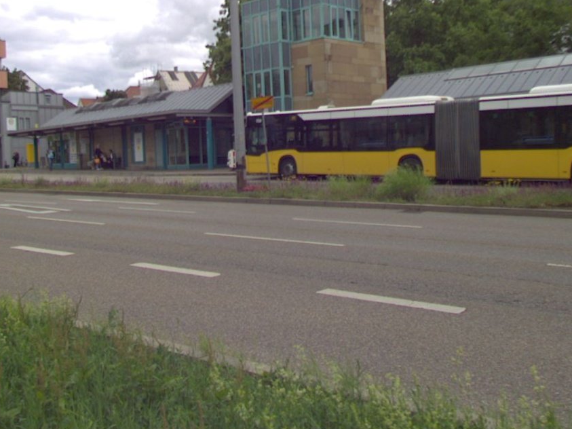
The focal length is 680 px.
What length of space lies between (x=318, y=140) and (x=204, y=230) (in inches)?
728

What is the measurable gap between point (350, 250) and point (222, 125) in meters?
32.0

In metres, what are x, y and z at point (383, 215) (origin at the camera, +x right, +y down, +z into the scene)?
(2.01, 0.00, 14.61)

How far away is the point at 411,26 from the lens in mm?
54146

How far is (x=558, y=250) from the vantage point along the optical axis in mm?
9437

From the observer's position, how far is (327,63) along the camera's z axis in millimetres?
33360

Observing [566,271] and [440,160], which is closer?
[566,271]

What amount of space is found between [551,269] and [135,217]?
878cm

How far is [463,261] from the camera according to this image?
27.5ft

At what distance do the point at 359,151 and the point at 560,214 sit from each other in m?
12.3

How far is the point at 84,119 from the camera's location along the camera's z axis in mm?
41319

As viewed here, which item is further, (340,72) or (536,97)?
(340,72)

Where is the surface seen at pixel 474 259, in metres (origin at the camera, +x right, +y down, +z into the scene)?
(2.30, 0.52, 8.70)

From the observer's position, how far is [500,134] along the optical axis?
24754mm

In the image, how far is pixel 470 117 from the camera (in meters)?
23.0

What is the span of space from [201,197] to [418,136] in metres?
8.57

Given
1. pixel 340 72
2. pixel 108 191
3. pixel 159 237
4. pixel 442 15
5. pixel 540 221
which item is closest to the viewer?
pixel 159 237

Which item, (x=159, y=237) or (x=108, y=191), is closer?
(x=159, y=237)

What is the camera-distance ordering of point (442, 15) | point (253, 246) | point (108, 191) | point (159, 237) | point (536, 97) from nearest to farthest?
point (253, 246)
point (159, 237)
point (536, 97)
point (108, 191)
point (442, 15)

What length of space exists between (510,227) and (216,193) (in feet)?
34.0

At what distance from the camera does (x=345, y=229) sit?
38.8 feet

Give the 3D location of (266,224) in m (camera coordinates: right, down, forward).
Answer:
(-0.38, 0.17, 12.76)

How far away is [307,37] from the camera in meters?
33.8
